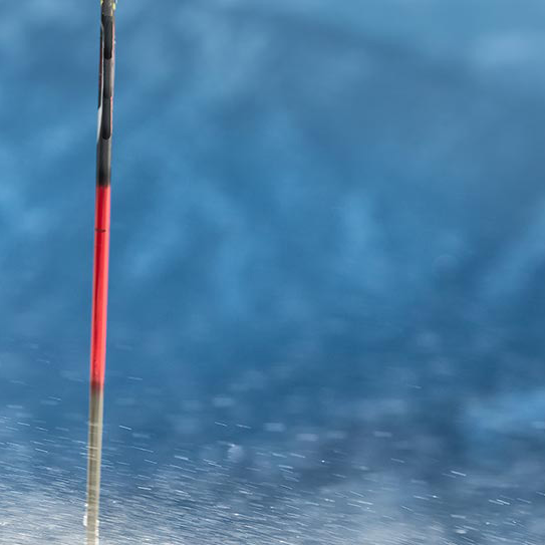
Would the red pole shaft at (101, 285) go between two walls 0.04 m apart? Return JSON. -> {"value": true}
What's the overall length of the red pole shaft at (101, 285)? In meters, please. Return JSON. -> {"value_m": 0.27}
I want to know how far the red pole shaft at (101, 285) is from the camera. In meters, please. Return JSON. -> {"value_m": 2.32}
